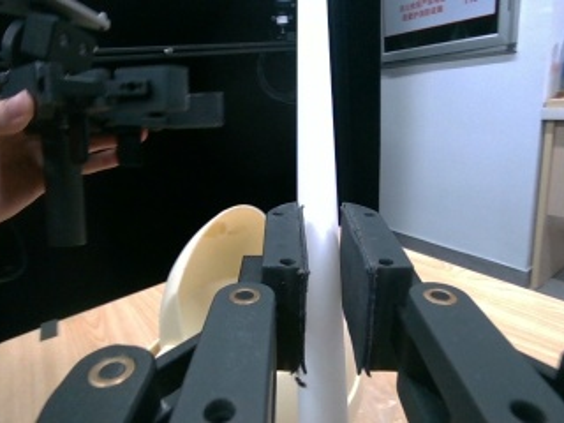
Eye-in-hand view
Input: pixel (x=381, y=168) vs pixel (x=513, y=281), which is further away
Output: pixel (x=381, y=168)
Input: Based on this photo, what's the distance between pixel (x=427, y=205) and pixel (x=341, y=60)? Measure in metres. Number only.
Output: 0.77
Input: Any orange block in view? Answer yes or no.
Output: No.
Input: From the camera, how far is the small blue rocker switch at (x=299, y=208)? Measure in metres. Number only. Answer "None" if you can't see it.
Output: None
Input: the depth at the strip at (x=316, y=177)? Measure in metres. Number only. Answer "None" if you can't see it.
Output: 0.13
